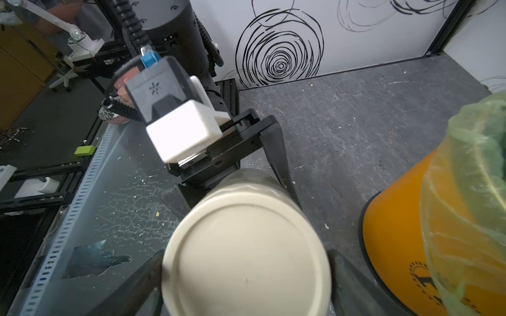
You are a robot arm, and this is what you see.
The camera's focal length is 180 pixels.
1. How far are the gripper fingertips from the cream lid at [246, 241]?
About 2.2 cm.
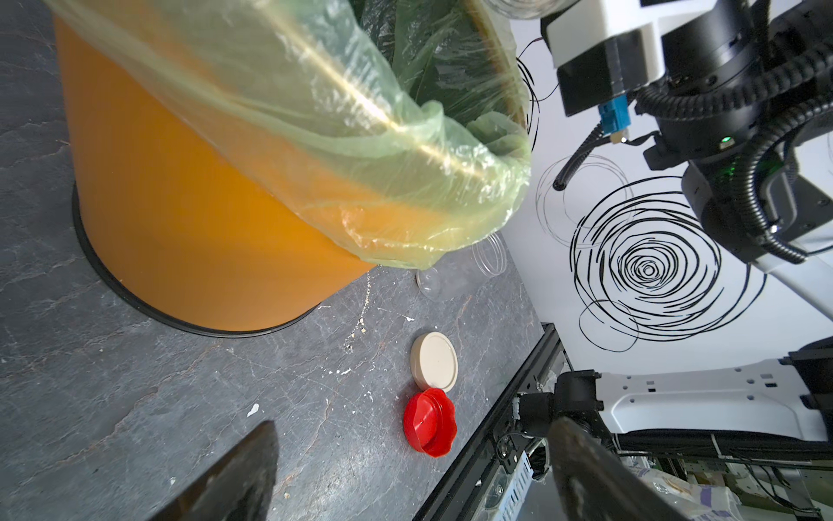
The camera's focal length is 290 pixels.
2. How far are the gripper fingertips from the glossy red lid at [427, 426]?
About 32.5 cm.
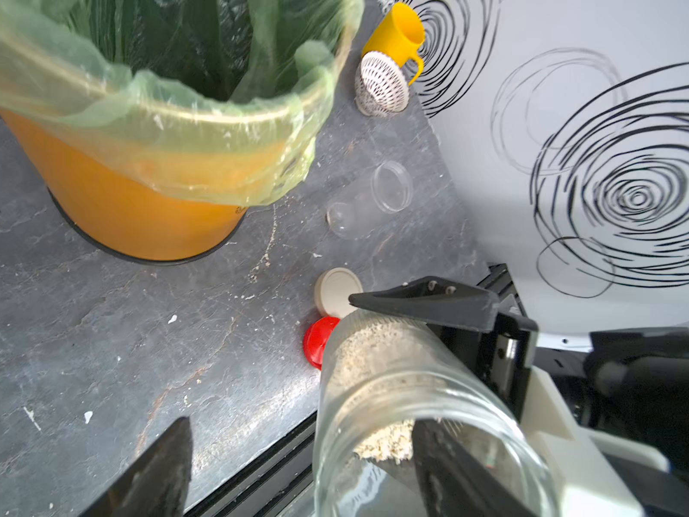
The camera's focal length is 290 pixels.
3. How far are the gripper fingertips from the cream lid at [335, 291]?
About 34.7 cm.
